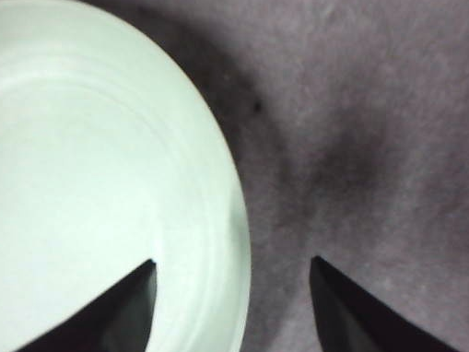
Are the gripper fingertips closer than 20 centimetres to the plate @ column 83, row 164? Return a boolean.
true
